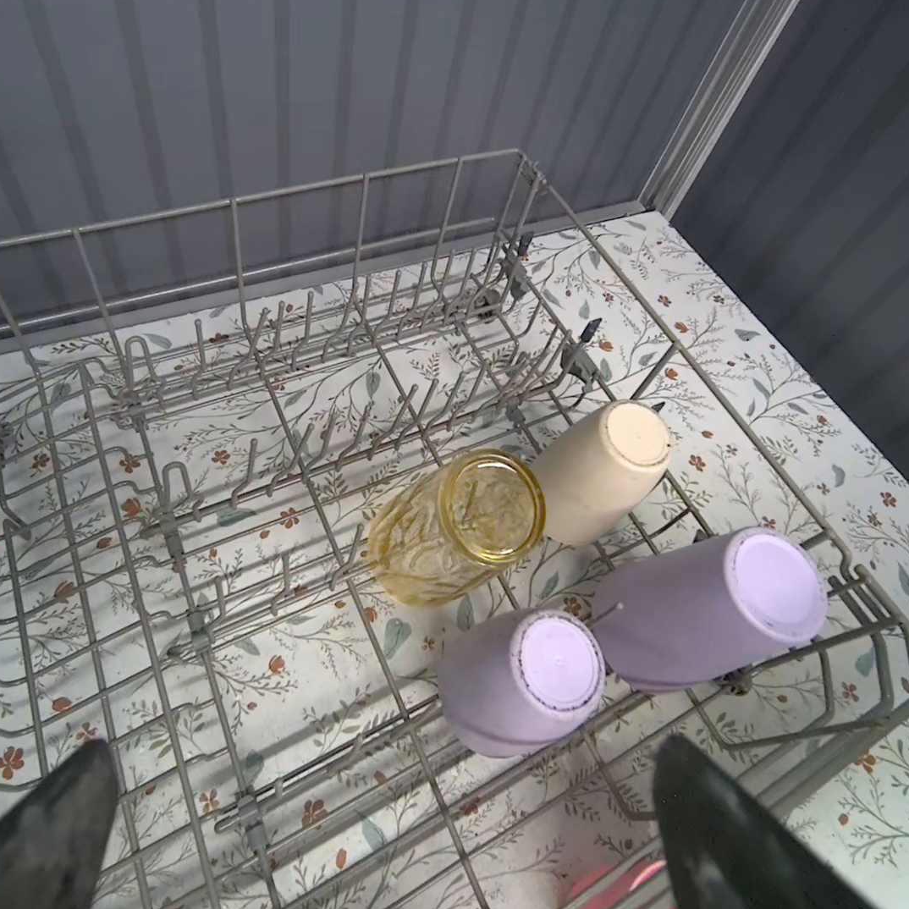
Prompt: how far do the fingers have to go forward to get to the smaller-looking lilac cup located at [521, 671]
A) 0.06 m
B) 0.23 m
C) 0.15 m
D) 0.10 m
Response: C) 0.15 m

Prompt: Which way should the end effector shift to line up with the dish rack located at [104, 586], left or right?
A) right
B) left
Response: B) left

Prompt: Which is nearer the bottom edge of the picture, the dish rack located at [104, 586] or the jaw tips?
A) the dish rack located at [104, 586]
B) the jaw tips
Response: B) the jaw tips

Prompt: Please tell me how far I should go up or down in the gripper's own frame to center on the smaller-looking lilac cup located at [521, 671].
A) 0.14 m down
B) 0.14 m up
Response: A) 0.14 m down

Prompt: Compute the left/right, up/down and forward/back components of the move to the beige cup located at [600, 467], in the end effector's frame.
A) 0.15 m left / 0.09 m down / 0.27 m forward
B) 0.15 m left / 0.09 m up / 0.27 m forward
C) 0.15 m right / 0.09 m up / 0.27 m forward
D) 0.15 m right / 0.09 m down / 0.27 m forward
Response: D) 0.15 m right / 0.09 m down / 0.27 m forward

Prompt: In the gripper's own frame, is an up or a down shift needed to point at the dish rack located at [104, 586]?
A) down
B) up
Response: A) down

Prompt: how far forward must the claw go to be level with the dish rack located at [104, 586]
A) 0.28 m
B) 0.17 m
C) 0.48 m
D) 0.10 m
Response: A) 0.28 m

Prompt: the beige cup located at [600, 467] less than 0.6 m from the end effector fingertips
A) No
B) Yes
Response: B) Yes

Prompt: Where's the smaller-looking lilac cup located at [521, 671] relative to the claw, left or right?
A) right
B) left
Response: A) right

